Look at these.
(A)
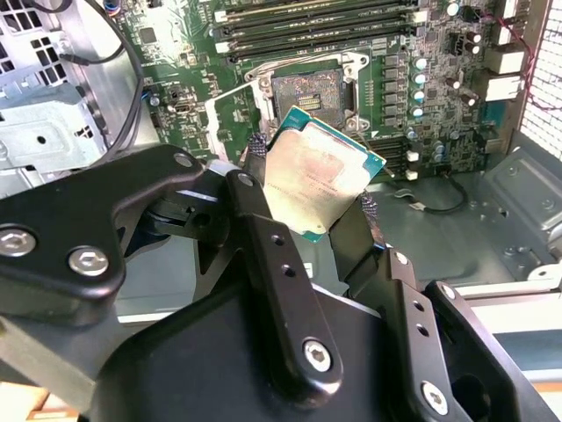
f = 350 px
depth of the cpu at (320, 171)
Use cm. approx. 14.1cm
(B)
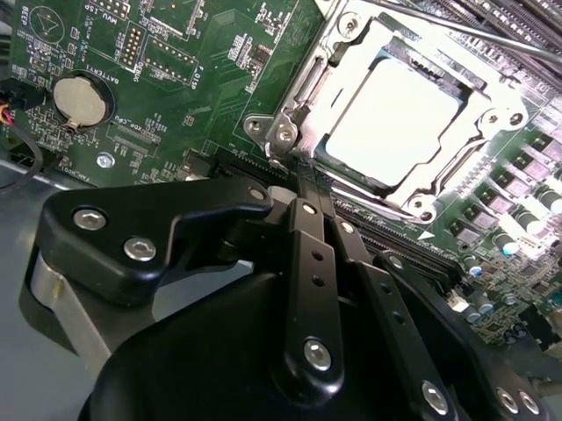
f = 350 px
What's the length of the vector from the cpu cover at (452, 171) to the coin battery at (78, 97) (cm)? approx. 15.9cm
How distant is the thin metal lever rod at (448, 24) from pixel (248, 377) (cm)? approx. 13.2cm
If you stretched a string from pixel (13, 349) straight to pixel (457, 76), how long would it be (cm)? approx. 30.0cm
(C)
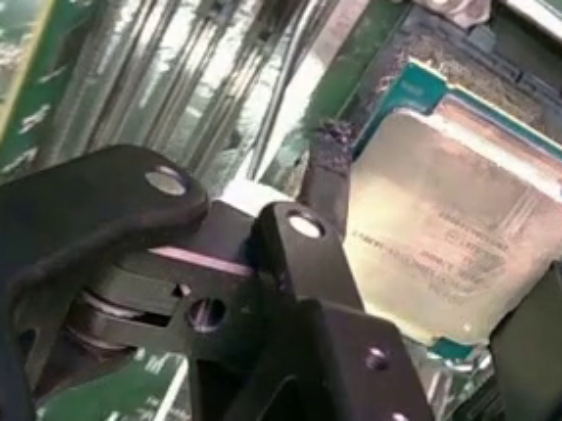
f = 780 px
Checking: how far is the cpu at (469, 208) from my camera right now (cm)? approx. 13.9cm
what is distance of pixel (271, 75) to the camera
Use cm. approx. 16.3cm
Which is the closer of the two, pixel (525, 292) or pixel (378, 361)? pixel (378, 361)
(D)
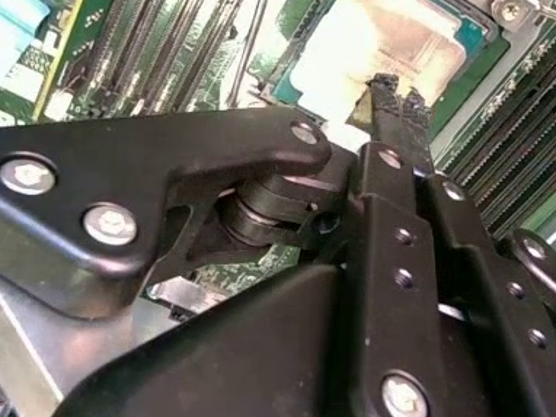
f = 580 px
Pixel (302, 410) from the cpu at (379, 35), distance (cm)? approx. 12.5cm
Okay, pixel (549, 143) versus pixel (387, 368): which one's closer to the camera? pixel (387, 368)
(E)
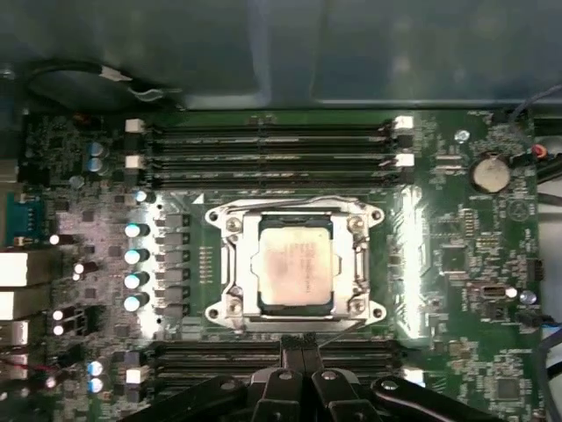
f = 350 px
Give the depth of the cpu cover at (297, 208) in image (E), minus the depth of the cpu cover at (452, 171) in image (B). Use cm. 4.7cm
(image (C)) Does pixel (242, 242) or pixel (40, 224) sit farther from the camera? pixel (242, 242)
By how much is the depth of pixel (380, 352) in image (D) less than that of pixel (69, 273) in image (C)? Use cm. 2.0cm
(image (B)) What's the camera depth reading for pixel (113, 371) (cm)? approx. 5.4cm
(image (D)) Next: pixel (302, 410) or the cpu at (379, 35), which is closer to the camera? pixel (302, 410)
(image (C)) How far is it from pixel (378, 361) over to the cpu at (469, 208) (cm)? approx. 6.2cm
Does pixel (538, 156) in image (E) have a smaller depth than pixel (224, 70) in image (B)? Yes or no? no
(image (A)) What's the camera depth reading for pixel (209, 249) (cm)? approx. 11.2cm
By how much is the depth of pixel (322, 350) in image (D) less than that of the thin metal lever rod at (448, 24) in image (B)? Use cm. 5.0cm
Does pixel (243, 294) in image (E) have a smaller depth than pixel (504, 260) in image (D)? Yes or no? no
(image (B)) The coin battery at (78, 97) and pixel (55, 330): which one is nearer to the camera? pixel (55, 330)
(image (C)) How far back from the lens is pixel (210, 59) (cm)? approx. 16.3cm
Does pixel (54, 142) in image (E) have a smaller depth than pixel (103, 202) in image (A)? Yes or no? no
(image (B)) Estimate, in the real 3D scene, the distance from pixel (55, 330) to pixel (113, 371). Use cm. approx. 3.5cm
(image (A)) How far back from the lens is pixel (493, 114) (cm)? approx. 29.8cm
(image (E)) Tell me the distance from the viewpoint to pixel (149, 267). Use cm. approx. 20.1cm
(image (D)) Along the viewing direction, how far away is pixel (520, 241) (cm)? approx. 11.7cm
